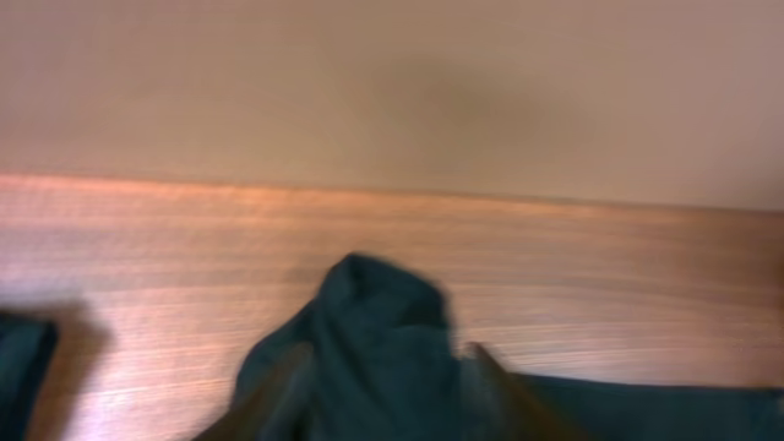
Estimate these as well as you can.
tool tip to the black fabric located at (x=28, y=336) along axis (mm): 114
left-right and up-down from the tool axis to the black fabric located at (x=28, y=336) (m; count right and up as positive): [-0.223, -0.097]
